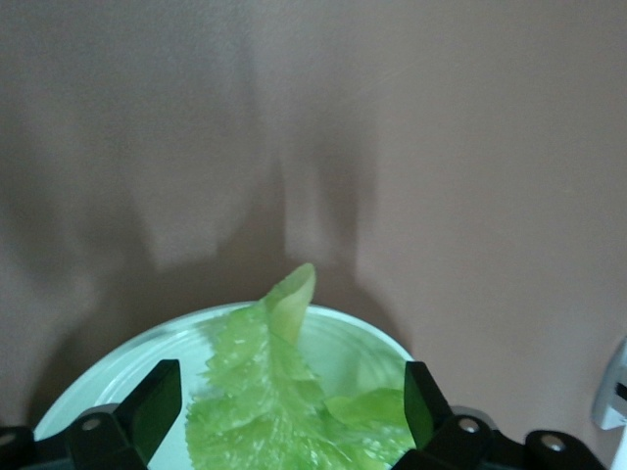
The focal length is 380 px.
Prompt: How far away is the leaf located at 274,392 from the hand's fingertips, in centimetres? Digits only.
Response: 1.1

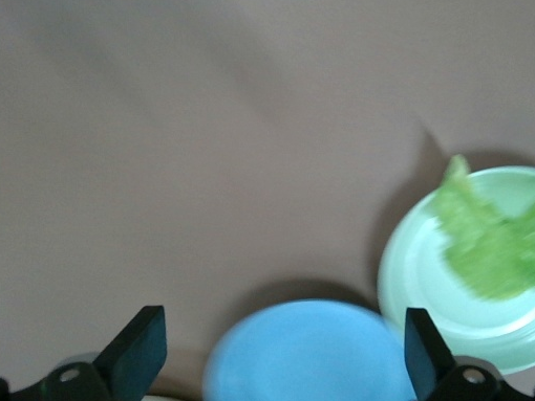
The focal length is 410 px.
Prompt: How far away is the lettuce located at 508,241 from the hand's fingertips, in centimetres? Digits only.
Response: 25.6

